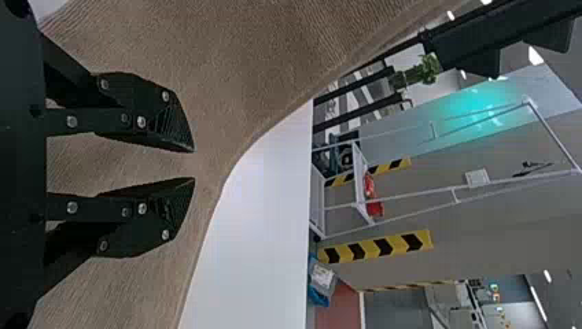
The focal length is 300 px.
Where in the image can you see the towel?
(206, 88)

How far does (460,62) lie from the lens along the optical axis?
184.0 cm

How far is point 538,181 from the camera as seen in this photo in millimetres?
1640

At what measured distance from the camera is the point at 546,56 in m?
4.461

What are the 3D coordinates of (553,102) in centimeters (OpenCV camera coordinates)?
(175.4, -41.6, 200.5)

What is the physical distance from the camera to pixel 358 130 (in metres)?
2.716

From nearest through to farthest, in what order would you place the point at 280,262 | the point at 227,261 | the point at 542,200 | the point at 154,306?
the point at 154,306 → the point at 227,261 → the point at 280,262 → the point at 542,200

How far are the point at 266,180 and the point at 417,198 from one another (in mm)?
1886

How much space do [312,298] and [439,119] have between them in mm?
1625

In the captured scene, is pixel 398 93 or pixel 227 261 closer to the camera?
pixel 227 261

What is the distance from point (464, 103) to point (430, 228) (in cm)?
109.6

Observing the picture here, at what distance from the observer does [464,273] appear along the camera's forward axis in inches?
86.11

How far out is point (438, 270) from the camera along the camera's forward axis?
2.178 meters

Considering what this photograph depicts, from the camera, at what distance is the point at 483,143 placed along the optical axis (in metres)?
2.031

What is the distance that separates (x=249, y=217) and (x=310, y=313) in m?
1.868

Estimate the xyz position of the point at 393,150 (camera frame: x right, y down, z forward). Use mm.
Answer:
(786, -106, 2395)

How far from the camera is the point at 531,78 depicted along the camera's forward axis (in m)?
2.199

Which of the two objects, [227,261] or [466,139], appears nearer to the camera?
[227,261]
